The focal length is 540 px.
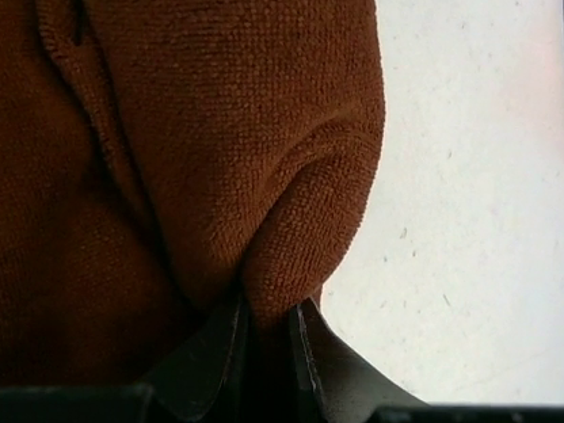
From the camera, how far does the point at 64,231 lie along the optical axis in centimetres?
13.2

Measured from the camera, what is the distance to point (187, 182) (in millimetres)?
127

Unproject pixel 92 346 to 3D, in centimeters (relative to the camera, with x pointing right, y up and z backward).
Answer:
(-4.9, -3.5, -13.5)

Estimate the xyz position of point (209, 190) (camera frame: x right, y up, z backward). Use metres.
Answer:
(-0.017, 0.005, -0.124)

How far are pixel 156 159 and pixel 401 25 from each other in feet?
0.582

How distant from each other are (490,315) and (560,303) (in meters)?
0.157

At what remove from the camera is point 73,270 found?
133 millimetres

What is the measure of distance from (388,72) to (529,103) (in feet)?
0.638

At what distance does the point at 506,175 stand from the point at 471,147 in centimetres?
5.9

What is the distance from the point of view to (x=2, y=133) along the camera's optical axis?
0.120m

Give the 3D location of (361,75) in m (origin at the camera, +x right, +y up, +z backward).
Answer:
(0.020, 0.034, -0.135)

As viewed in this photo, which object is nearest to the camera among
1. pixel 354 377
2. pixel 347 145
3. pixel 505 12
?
pixel 354 377

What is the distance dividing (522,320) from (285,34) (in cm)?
35.1

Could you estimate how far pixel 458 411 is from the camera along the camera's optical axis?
1.30 inches

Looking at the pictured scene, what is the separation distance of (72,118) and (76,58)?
0.047ft

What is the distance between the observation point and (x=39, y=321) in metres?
0.127

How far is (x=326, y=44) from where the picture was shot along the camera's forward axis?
0.125 m

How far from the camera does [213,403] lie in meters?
0.071

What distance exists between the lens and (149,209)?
14.2 centimetres

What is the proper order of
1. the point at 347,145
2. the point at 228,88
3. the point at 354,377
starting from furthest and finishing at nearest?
the point at 347,145
the point at 228,88
the point at 354,377

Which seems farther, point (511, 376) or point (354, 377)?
point (511, 376)

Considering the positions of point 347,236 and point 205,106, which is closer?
point 205,106

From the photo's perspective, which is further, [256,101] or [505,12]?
[505,12]
